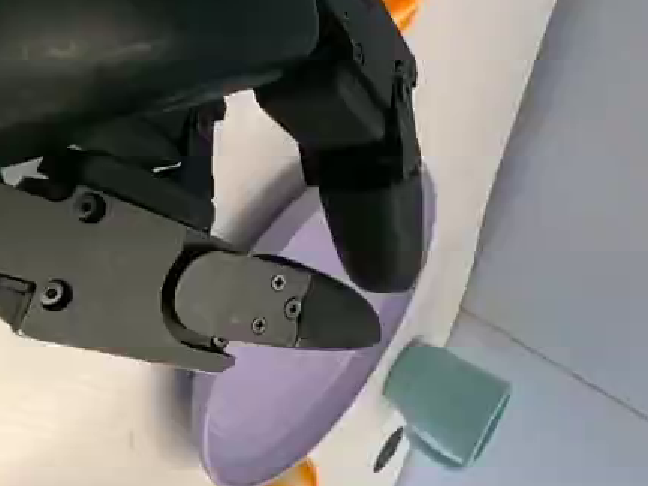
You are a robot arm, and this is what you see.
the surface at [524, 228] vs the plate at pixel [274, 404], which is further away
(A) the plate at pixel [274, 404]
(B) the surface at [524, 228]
(B) the surface at [524, 228]

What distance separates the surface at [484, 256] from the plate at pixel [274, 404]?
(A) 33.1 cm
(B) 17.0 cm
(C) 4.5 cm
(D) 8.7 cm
(A) 33.1 cm

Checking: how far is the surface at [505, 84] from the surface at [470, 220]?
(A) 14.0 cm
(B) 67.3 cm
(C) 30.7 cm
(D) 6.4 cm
(A) 14.0 cm

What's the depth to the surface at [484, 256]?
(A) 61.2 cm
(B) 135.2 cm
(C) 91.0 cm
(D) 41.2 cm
(A) 61.2 cm

